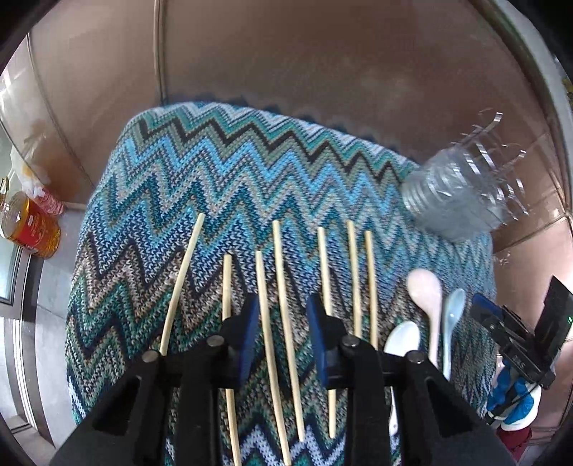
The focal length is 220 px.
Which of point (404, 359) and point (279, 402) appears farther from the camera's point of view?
point (279, 402)

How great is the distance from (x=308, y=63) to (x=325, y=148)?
0.104 m

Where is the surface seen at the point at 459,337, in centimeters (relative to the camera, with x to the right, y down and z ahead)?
(23.9, 13.1, 20.6)

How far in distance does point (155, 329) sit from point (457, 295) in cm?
31.1

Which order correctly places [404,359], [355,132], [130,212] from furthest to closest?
[355,132] → [130,212] → [404,359]

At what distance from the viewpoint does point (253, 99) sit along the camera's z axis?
0.757 feet

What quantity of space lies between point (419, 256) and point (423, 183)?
0.278 feet

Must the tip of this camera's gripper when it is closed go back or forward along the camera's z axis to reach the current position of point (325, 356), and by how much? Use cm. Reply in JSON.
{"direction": "back", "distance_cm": 5.7}

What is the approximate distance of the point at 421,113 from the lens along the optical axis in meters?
0.208

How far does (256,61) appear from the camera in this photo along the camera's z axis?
0.585ft

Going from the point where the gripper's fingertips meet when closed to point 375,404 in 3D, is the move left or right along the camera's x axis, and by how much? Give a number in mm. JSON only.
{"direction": "right", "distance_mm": 27}

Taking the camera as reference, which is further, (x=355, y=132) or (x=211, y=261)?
(x=355, y=132)

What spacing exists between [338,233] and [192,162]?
155mm

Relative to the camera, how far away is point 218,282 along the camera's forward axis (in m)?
0.160

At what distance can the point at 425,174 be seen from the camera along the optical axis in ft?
0.675

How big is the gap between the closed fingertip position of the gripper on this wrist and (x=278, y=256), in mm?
54

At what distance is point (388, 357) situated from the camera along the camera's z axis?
7.1 cm

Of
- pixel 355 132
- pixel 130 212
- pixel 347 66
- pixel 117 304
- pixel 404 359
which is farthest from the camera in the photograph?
pixel 355 132

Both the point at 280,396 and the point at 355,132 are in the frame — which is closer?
the point at 280,396

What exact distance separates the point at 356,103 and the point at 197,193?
0.211 metres

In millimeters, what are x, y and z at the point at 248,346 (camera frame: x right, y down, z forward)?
(-15, 43, 83)

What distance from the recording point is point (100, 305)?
0.119 meters

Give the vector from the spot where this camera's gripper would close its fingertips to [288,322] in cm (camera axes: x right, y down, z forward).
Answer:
(0.4, 2.8, 3.3)

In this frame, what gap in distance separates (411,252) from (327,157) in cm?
14.7

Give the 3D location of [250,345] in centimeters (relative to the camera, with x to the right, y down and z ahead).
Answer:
(-1.4, 4.4, 8.6)

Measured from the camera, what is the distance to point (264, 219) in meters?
0.188

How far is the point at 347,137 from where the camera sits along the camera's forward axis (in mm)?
257
